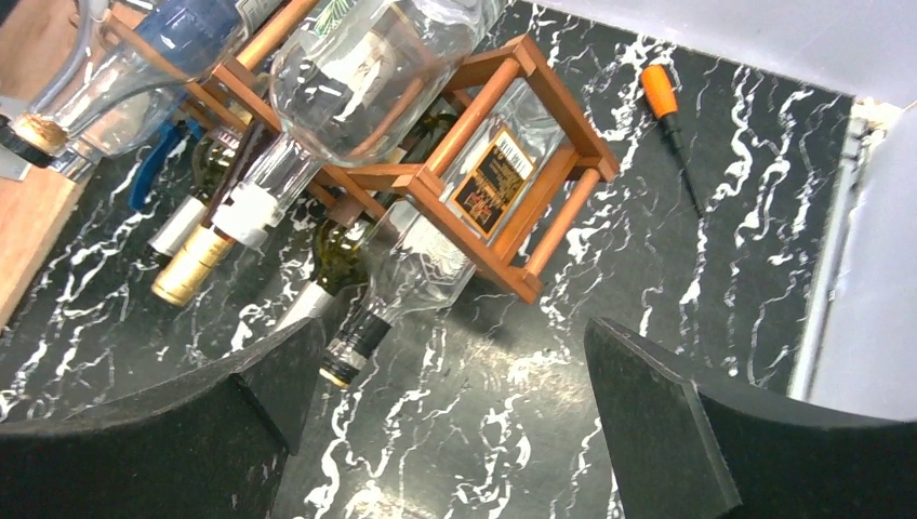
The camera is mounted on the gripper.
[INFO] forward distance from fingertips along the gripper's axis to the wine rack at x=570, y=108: 0.207 metres
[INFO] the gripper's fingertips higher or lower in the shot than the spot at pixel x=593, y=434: higher
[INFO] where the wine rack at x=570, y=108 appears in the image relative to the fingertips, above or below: above
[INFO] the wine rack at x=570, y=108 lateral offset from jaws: 0.081 metres right
